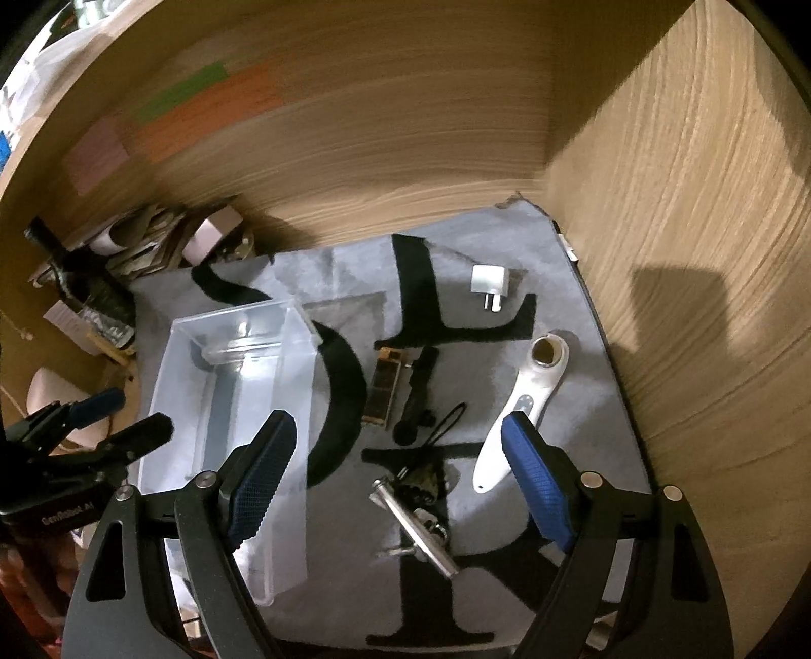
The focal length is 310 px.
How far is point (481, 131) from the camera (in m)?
0.316
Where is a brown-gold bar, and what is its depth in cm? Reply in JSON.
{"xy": [385, 391], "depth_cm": 28.1}
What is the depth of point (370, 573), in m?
0.201
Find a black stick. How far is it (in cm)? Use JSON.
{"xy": [417, 391], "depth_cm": 28.3}
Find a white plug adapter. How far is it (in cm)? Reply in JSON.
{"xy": [488, 284], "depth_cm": 30.3}
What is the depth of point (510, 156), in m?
0.344
